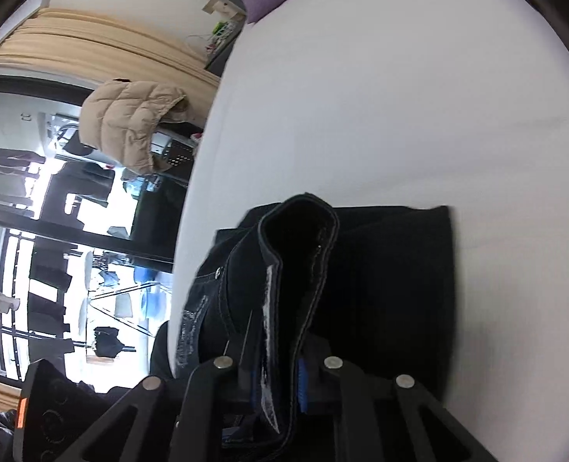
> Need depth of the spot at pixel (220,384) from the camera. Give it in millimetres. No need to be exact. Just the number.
65
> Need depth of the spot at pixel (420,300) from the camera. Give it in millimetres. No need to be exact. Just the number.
122
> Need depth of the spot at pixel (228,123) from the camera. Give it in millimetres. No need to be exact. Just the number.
460
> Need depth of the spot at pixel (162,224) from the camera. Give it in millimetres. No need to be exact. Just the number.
1444
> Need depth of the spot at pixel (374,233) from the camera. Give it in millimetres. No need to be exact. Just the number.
156
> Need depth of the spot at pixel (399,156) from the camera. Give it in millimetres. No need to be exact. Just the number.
173
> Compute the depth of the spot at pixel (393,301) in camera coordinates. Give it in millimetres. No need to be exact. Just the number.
132
